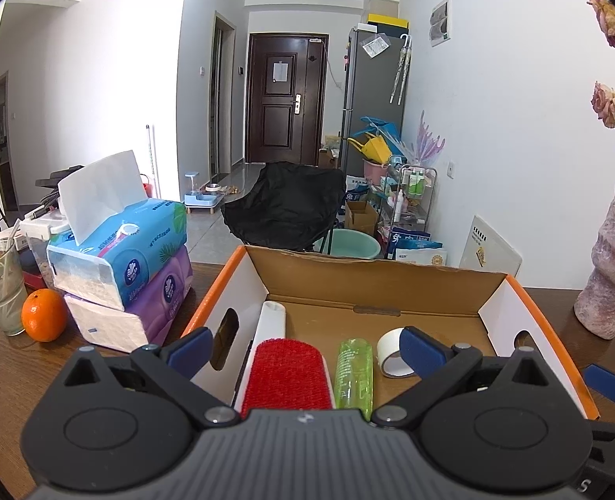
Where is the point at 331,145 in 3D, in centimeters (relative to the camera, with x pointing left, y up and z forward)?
(-34.8, 153.0, 409.5)

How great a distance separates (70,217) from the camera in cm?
18.5

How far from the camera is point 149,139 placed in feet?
7.136

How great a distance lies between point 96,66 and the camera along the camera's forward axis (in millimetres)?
1840

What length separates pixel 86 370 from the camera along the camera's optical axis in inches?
2.78

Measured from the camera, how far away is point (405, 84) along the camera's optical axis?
236.4cm

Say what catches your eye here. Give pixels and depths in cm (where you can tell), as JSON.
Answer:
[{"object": "green bottle", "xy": [354, 371], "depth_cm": 23.2}, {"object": "glass", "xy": [6, 290]}, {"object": "tape roll", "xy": [390, 353], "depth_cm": 24.6}, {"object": "orange", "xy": [44, 314]}, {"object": "open cardboard box", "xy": [371, 286], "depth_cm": 33.4}, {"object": "red lint brush", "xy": [287, 373], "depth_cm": 16.8}]

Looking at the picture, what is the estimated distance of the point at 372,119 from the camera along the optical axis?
2283 mm

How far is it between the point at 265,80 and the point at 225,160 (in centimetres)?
148.9

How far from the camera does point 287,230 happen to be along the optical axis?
1.397 m

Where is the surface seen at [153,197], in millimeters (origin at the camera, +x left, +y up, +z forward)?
(1465, 510, 2485)

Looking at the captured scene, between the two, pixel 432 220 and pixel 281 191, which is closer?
pixel 281 191

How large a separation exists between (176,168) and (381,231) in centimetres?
182.8

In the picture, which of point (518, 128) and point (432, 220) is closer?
point (518, 128)

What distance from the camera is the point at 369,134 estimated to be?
7.860 ft

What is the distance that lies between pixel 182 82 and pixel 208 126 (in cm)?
87.3

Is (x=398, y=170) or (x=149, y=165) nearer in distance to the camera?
(x=398, y=170)

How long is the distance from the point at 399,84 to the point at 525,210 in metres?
2.074
